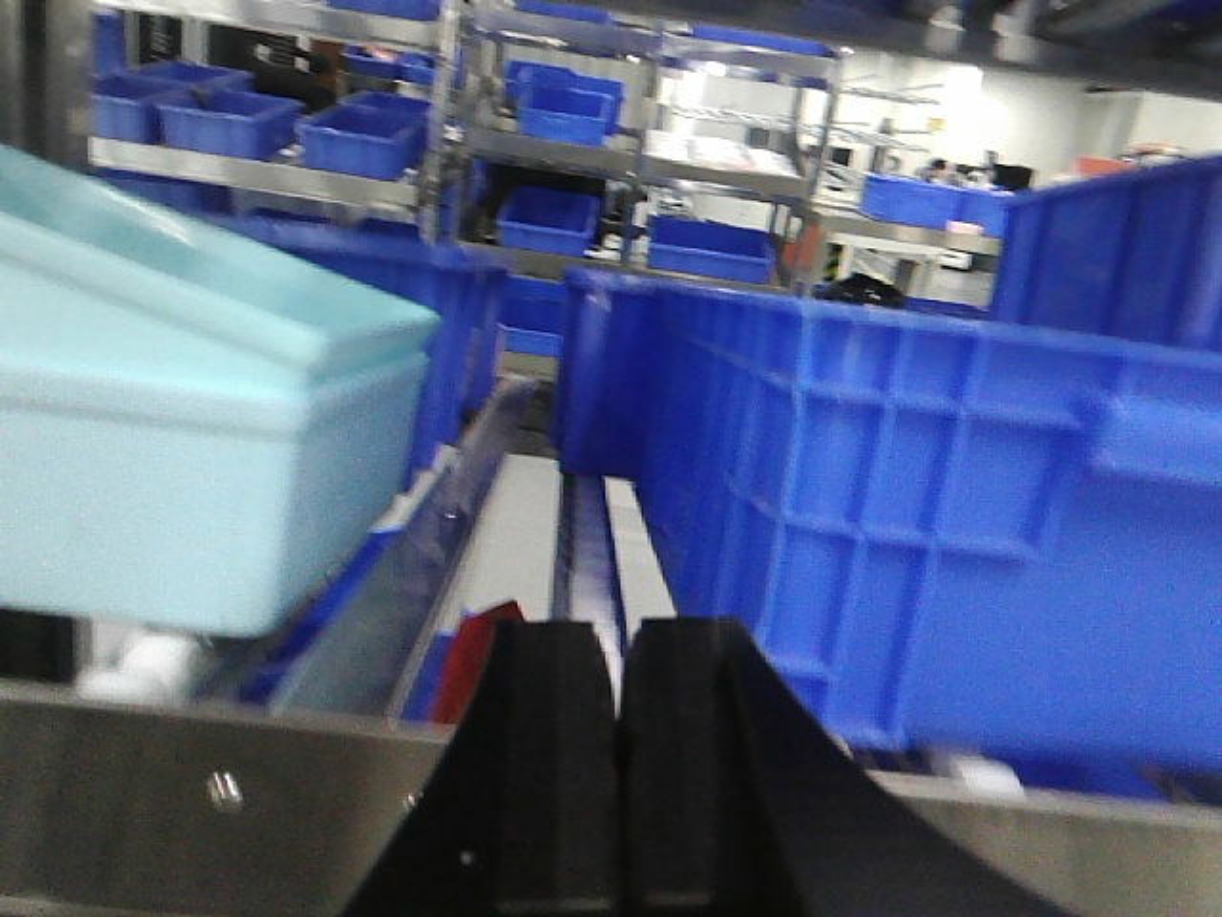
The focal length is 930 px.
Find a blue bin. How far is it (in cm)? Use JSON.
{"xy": [917, 516], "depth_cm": 33.5}
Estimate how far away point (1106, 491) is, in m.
0.334
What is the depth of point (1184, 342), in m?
0.656
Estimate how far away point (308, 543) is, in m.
0.401
